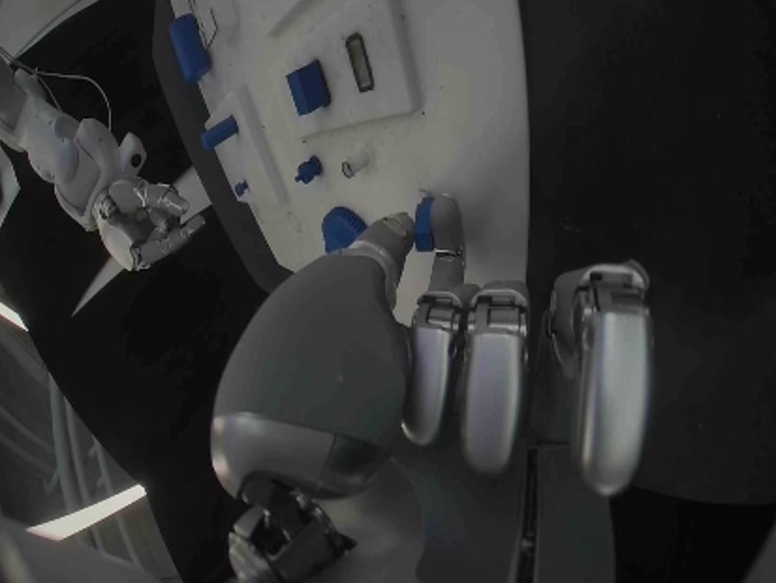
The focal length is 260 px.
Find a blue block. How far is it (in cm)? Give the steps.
Location: (309, 89)
Edge pixels: (302, 69), (316, 110)
Apparent size = √((316 - 302)² + (110 - 69)²) = 43 px
Physical size ≈ 2.0 cm
Depth = focal length · physical size / apparent size = 260 · 2.0 / 43 = 12.1 cm
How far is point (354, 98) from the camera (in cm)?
12.7
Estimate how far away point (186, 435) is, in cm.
101.5
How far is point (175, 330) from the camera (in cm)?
104.4
